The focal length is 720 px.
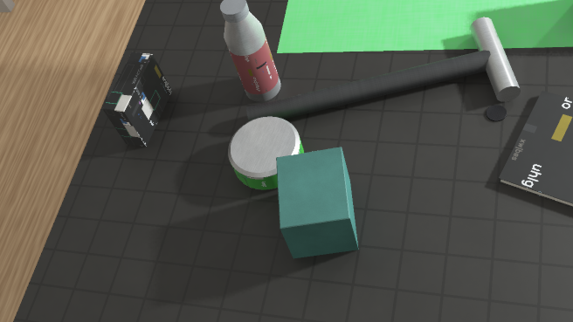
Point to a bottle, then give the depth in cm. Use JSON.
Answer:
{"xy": [249, 50], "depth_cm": 83.3}

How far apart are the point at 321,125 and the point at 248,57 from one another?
120 mm

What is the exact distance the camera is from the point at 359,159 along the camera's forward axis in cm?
83.3

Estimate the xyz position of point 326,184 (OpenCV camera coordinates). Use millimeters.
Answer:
(40, 24, 740)

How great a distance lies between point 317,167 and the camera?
75.4 cm

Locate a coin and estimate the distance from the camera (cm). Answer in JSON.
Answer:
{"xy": [496, 113], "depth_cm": 82.7}

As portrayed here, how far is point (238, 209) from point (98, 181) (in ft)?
0.637

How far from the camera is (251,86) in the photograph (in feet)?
2.912

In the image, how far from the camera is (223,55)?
3.177ft

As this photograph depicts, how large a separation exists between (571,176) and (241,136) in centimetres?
35.8

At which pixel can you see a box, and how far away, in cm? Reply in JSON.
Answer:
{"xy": [315, 203], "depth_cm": 73.0}

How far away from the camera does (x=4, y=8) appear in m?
2.224

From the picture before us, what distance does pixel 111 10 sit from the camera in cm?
214.3

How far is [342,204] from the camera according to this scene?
0.723 meters

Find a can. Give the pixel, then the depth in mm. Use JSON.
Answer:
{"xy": [262, 150], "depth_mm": 824}

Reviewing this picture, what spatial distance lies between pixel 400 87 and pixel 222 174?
23.3cm

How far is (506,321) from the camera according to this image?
2.287ft

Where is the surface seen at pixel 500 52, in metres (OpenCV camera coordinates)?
(0.245, -0.124, 0.843)
